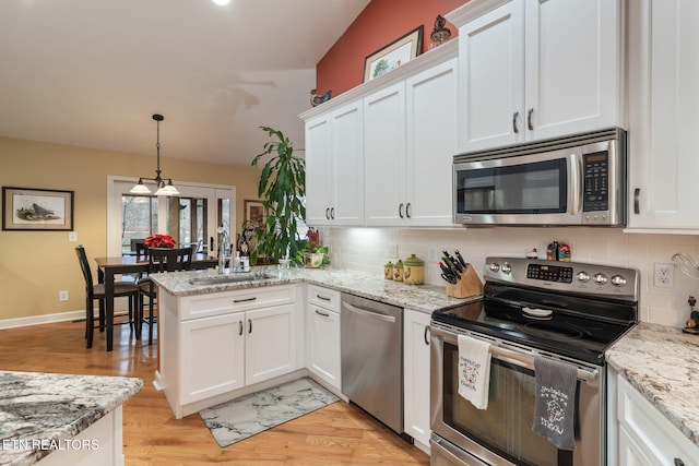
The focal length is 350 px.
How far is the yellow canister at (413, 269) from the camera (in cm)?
260.2
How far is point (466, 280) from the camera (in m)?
2.127
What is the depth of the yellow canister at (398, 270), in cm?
271.7
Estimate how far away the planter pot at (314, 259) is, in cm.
345.7
